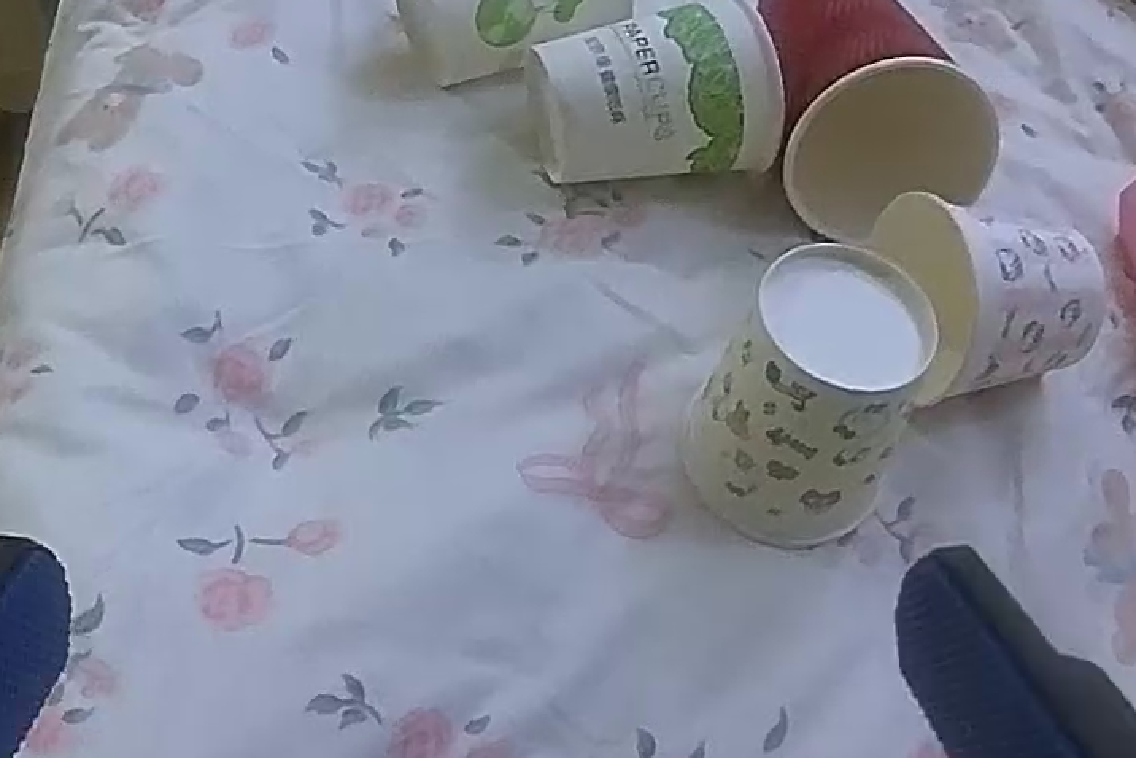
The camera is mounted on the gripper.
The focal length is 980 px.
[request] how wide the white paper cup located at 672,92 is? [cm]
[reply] 5.9 cm
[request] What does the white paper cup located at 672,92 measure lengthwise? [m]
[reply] 0.091 m
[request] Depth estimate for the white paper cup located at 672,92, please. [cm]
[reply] 34.2 cm
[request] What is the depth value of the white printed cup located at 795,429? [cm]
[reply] 25.7 cm
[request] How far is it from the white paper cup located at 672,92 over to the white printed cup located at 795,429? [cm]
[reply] 13.8 cm
